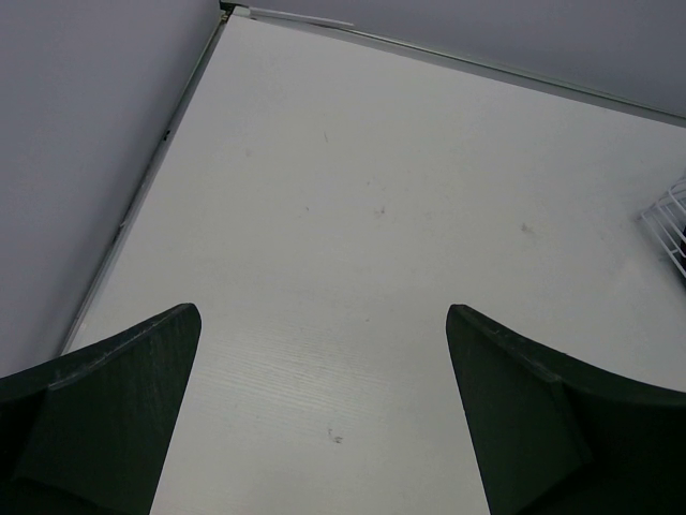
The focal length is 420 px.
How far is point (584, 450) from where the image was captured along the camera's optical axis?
2.66 inches

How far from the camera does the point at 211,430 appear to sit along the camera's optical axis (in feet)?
1.358

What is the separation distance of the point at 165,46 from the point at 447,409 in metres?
0.562

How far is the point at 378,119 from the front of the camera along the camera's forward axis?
58.8cm

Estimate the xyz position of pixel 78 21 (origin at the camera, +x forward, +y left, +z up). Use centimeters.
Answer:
(37.7, 23.7, 22.1)

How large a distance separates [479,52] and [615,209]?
317 mm

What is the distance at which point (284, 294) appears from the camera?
18.75 inches

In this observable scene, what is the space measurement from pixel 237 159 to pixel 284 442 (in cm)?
34.6

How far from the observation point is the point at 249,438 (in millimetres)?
415

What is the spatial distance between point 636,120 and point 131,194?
74.0 centimetres

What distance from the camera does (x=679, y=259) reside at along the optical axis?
546 millimetres

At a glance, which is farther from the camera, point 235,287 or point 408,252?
point 408,252

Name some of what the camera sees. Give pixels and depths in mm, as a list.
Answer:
- rack [670,220]: 569 mm

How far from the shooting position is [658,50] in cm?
59.4

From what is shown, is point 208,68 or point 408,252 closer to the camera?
point 408,252

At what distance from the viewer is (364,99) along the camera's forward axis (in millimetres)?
601

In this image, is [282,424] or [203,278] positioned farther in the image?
[203,278]

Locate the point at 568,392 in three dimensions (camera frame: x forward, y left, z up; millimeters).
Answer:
(73, -40, -22)
